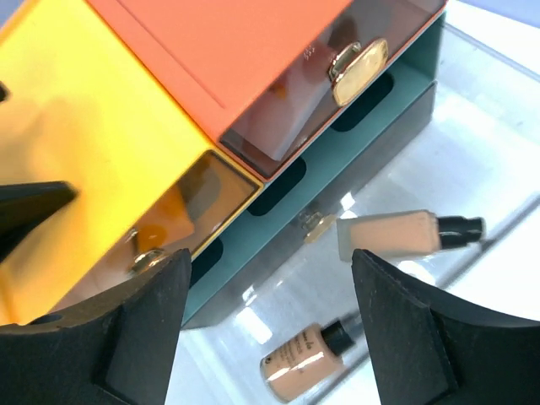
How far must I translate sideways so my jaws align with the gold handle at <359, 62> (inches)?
It's 1.8 inches to the right.
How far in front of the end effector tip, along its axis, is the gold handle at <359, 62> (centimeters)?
8.7 centimeters or so.
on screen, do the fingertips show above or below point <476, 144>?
The fingertips appear below point <476, 144> in the picture.
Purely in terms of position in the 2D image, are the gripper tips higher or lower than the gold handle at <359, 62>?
In the 2D image, the gripper tips appear lower than the gold handle at <359, 62>.
